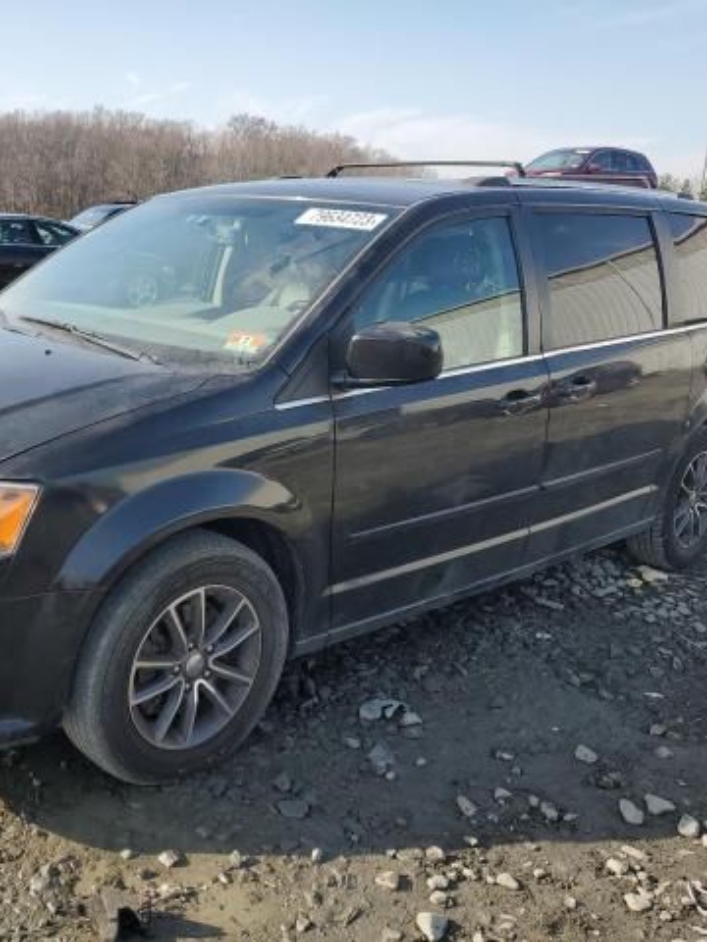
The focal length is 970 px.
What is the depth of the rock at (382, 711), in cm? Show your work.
Edge pixels: (358, 713), (405, 705)
Physical span ≈ 17.3 cm
Span in the image = √((405 - 358)² + (713 - 705)²) = 48 px
Depth = focal length · physical span / span in the image = 970 · 17.3 / 48 = 349.6 cm
